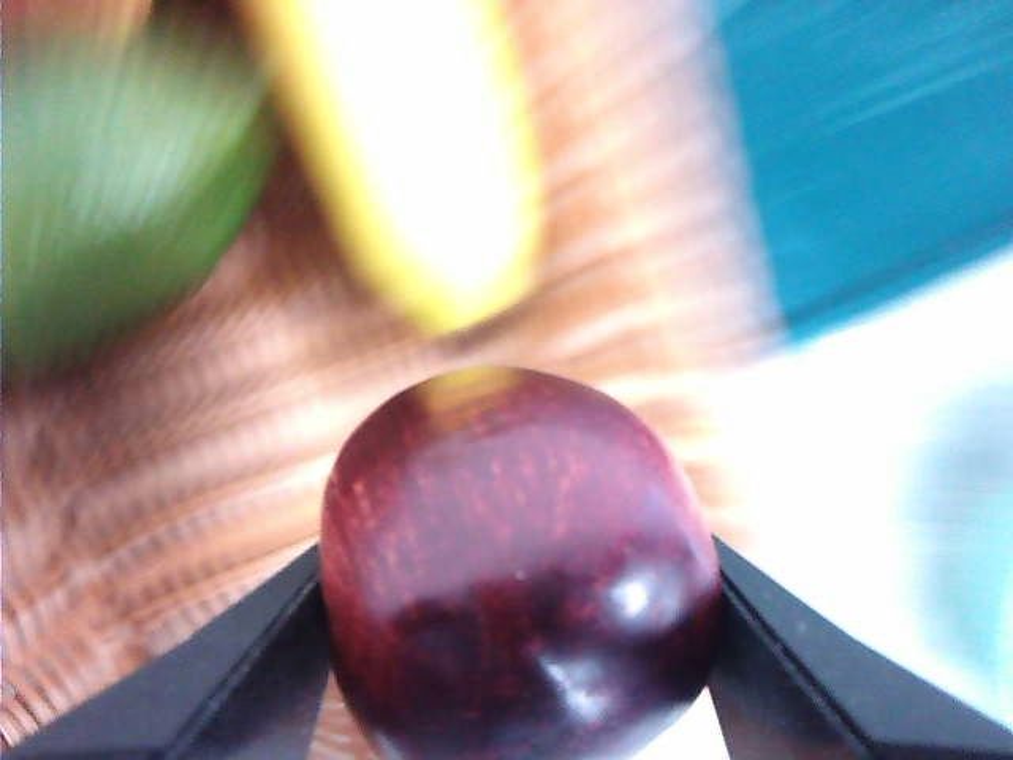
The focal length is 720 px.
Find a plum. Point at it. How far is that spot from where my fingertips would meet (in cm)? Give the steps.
Where the fingertips would meet: pixel (524, 553), depth ≈ 12.3 cm
Plum: pixel (518, 566), depth ≈ 9.4 cm
Ahead = object depth - fingertip depth = 9.4 - 12.3 = -2.9 cm
Right of the fingertips ≈ -0.1 cm
Down from the fingertips ≈ -0.5 cm
Total distance = √(ahead² + right² + down²) = √((-2.9)² + (-0.1)² + (-0.5)²) = 2.9 cm
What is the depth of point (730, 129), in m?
0.244
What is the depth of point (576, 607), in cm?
9.3
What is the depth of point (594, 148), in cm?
17.8
